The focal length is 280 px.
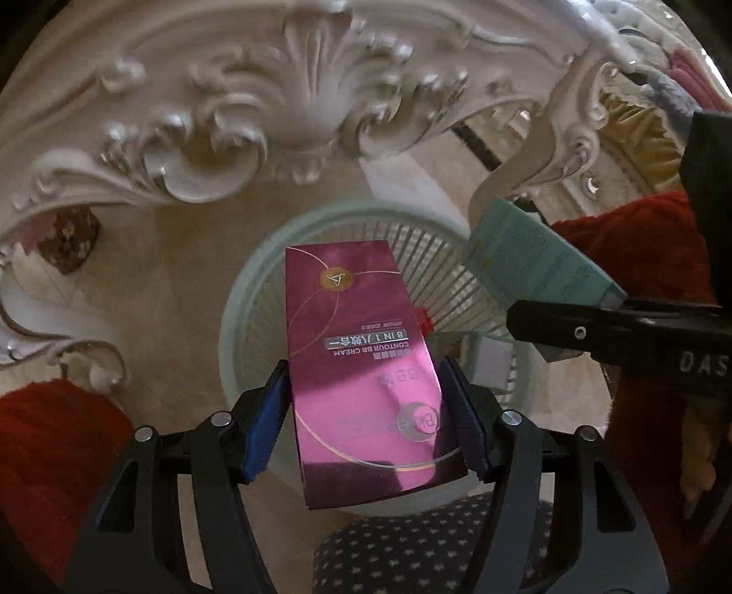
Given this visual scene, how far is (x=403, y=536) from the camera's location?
185mm

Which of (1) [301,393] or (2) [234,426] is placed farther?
(1) [301,393]

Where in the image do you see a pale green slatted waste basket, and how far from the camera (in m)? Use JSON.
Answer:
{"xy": [256, 283], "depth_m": 0.204}

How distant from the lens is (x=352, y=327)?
113 mm

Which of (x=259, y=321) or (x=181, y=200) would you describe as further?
(x=259, y=321)

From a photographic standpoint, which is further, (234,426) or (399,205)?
(399,205)

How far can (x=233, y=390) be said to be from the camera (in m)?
0.162

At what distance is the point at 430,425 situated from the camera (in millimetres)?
92

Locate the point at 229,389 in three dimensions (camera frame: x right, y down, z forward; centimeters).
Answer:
(-8.8, 6.1, 16.2)

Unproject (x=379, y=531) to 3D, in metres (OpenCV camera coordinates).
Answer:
(0.014, 0.228, 0.202)

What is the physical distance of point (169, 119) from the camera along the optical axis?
0.099 metres

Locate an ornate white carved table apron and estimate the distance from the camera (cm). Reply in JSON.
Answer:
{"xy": [256, 105], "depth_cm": 11.8}

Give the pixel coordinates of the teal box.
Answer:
(535, 256)

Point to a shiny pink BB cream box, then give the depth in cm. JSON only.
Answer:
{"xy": [362, 366], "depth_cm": 10.3}

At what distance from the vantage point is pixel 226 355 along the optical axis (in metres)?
0.171

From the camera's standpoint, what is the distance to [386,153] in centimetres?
19.6

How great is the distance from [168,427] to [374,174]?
0.632 metres

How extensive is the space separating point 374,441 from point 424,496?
0.375 feet

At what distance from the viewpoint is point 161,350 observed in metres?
0.371

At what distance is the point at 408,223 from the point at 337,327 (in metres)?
0.172

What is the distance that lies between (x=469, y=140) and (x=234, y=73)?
2.663 ft
